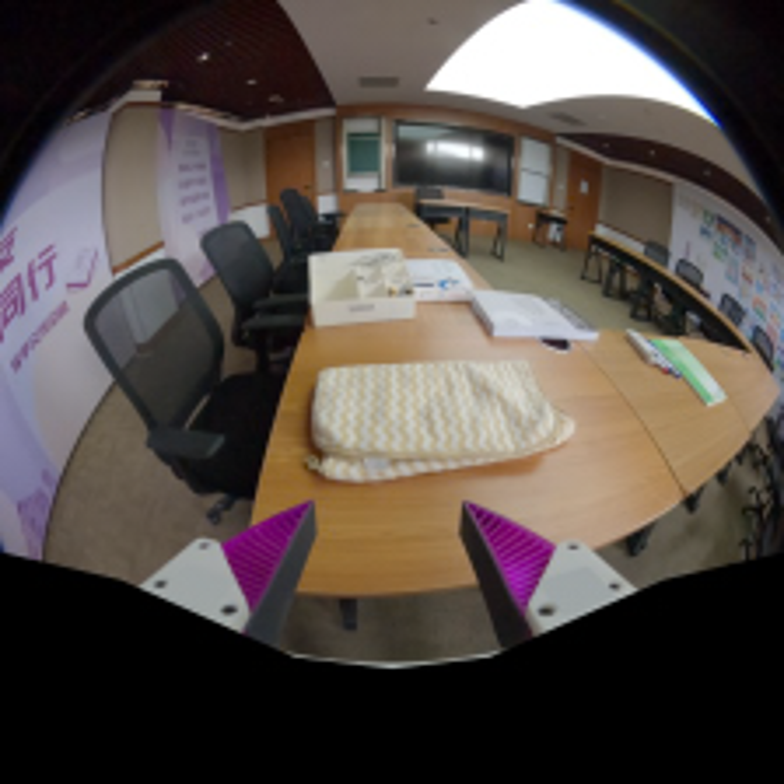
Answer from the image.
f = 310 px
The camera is 292 millimeters above the table.
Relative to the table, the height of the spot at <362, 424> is 28 millimeters.
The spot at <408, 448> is 26 millimeters above the table.
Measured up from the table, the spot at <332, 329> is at 0 millimeters.
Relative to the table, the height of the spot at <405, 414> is 26 millimeters.
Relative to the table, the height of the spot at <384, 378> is 27 millimeters.
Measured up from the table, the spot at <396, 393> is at 25 millimeters.
